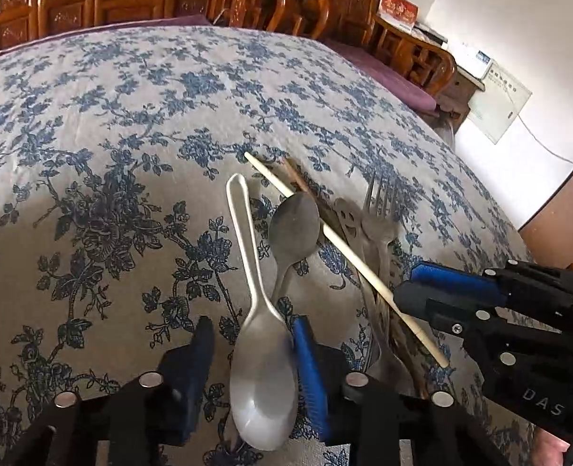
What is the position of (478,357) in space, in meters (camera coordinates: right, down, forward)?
(0.081, 0.049, 0.093)

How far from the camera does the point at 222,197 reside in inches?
7.01

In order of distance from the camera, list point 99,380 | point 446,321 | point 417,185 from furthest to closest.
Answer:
point 417,185, point 446,321, point 99,380

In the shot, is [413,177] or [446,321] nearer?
[446,321]

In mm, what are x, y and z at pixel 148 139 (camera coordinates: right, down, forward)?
(-100, -72, 191)

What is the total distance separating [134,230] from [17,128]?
0.175 m

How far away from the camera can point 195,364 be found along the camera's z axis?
82 millimetres

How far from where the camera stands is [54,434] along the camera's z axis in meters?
0.041

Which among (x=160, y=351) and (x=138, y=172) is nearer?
(x=160, y=351)

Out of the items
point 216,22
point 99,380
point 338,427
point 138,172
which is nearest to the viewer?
point 338,427

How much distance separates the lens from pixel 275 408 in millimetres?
99

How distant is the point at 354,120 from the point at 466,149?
1602 mm

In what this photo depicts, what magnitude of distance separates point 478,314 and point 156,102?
10.98 inches

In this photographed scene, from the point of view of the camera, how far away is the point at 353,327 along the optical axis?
0.150 meters

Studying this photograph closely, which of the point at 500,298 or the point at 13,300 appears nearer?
the point at 13,300

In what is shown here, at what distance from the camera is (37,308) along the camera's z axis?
9.8 cm

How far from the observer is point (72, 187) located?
0.479 ft

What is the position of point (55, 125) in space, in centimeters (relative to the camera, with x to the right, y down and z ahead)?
(-18.7, -9.4, 17.3)

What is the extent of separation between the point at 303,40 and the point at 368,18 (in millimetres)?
1007

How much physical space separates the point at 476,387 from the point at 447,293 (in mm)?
99

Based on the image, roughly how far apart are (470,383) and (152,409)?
7.68 inches

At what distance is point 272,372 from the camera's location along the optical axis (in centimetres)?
10.5

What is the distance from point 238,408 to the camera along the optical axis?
98 mm
